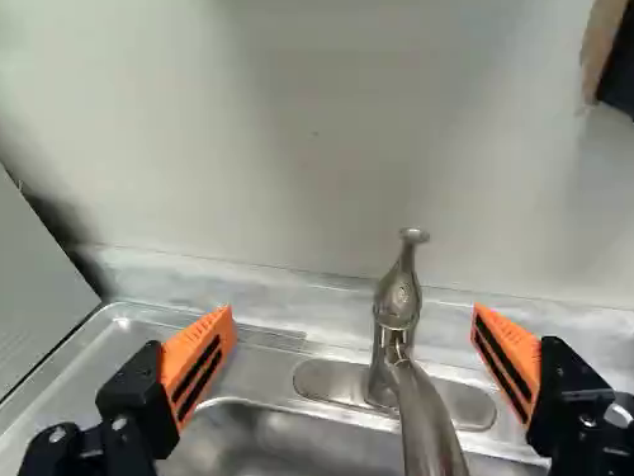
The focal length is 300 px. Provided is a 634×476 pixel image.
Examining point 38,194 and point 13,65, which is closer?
point 13,65

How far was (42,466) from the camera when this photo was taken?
0.098 metres

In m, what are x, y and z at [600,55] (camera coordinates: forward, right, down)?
(0.213, 0.222, -0.144)

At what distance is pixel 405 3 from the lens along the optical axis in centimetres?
23.8

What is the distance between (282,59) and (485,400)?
451 mm

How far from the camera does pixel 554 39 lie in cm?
21.9

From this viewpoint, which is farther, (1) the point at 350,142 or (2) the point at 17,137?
(2) the point at 17,137

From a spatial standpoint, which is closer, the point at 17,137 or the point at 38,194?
the point at 17,137

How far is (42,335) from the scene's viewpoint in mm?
455

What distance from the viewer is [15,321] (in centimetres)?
42.3

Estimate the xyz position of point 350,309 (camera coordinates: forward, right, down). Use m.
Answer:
(0.436, 0.049, 0.104)

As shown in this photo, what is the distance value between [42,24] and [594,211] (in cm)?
61.0

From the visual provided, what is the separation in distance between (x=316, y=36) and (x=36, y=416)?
1.865ft

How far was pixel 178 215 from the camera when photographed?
0.458m

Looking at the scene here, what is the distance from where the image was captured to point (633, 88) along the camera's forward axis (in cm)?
18.8

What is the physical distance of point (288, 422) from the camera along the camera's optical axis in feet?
1.308

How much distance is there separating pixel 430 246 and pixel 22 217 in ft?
1.694

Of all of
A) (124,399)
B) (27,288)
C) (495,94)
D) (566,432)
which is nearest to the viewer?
(566,432)

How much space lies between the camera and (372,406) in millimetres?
367

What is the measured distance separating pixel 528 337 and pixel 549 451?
4.7 cm

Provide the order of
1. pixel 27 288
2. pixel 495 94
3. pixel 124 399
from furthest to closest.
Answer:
1. pixel 27 288
2. pixel 495 94
3. pixel 124 399

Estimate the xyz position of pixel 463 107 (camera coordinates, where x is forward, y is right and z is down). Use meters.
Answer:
(0.267, 0.134, -0.120)

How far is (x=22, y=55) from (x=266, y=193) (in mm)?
314
